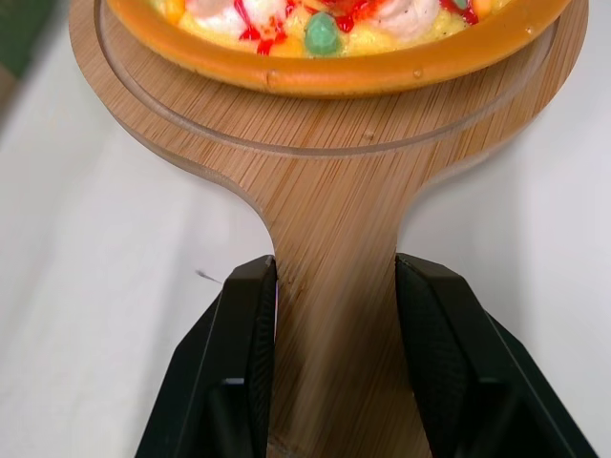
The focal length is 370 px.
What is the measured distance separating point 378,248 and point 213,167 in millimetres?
53

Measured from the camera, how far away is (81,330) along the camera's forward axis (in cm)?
12.2

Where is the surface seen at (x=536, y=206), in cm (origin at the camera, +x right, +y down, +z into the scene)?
(7.6, -0.8, 12.2)

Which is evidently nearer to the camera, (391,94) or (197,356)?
(197,356)

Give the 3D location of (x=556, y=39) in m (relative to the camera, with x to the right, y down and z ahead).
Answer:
(0.080, -0.062, 0.118)

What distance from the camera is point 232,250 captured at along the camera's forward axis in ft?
0.416

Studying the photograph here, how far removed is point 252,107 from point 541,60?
9.2 centimetres

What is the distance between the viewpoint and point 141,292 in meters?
0.124

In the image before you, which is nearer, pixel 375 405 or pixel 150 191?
pixel 375 405

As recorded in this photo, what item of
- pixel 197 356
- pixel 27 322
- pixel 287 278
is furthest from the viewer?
pixel 27 322

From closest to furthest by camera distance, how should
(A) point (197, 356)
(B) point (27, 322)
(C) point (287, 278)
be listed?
1. (A) point (197, 356)
2. (C) point (287, 278)
3. (B) point (27, 322)

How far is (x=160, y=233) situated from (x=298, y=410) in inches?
3.10

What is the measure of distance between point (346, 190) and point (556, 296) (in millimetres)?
73

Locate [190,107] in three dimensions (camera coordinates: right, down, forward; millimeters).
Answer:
(-36, -39, 117)

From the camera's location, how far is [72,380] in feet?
0.383

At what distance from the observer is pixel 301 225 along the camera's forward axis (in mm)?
100

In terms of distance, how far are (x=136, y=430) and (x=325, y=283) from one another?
7.5cm

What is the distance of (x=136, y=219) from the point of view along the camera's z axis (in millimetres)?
133

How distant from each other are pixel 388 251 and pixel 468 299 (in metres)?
0.029

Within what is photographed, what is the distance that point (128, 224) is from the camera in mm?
133

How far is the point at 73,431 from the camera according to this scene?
0.368 ft

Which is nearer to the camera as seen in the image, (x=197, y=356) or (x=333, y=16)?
(x=197, y=356)

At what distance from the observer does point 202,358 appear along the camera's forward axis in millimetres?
62
